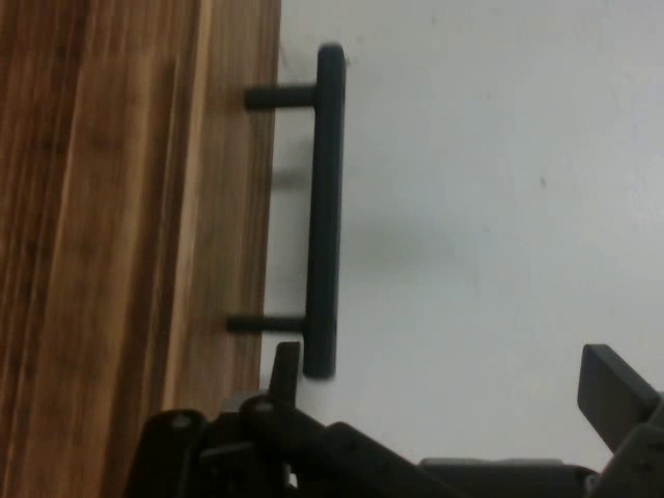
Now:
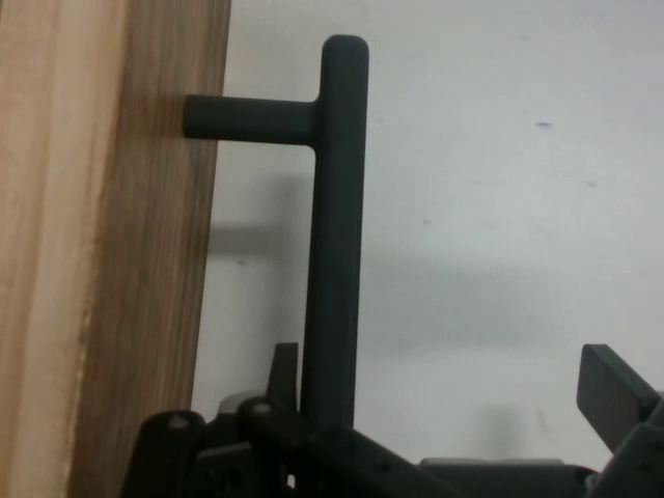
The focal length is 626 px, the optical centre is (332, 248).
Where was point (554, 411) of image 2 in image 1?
out of view
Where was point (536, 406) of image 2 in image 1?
out of view
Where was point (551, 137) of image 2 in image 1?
out of view
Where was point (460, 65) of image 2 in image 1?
out of view
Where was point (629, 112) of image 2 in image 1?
out of view
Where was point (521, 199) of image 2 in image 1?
out of view
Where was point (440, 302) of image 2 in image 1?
out of view
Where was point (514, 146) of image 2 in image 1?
out of view
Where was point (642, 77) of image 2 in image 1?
out of view
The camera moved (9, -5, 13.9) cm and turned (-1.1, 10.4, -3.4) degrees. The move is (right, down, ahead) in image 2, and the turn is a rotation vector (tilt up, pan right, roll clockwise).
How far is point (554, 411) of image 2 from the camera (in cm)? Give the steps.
Match in image 1: out of view, so can't triangulate
Depth ≈ 23.4 cm
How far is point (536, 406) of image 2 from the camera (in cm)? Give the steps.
Match in image 1: out of view, so can't triangulate
Depth ≈ 23.4 cm
